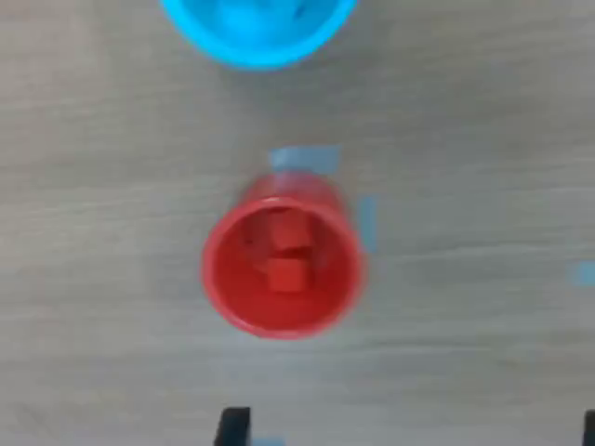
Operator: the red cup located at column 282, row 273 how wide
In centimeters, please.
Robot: 9.4 cm
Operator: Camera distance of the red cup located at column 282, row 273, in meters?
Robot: 0.380 m
